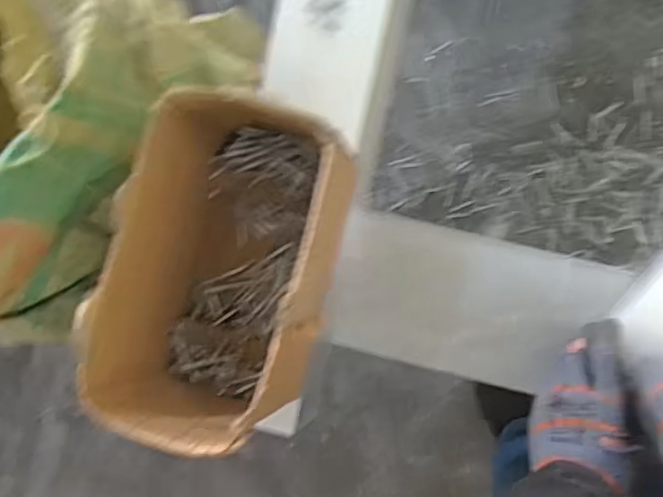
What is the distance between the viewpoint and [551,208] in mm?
1280

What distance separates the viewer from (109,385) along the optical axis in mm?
516

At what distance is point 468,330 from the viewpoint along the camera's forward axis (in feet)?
2.147

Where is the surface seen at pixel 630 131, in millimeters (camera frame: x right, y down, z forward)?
(580, -223, 1246)

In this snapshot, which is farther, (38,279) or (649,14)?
(649,14)

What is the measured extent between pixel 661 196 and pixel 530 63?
1.191 ft

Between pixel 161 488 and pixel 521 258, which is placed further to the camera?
pixel 161 488

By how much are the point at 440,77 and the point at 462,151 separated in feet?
0.494

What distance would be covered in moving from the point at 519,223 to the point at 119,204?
96.6cm

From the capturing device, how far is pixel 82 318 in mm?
492

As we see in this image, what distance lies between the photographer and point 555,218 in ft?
4.187

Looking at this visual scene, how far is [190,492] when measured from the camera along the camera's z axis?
1.396 meters

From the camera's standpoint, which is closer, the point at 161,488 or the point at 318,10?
the point at 318,10

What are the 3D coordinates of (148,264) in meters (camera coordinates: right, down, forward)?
(-0.143, 0.016, 0.542)

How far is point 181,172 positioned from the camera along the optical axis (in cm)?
53.3

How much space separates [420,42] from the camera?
1.350m

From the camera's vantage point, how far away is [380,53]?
0.606 m

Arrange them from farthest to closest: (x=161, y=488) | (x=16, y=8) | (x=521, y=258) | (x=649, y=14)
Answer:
(x=161, y=488), (x=649, y=14), (x=521, y=258), (x=16, y=8)

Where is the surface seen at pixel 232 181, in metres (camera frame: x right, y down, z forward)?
(-0.086, -0.057, 0.616)

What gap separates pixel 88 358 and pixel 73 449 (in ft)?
3.642

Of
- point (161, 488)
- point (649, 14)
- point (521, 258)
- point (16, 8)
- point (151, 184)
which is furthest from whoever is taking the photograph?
point (161, 488)

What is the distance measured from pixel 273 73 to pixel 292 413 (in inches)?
12.24

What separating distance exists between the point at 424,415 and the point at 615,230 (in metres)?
0.530
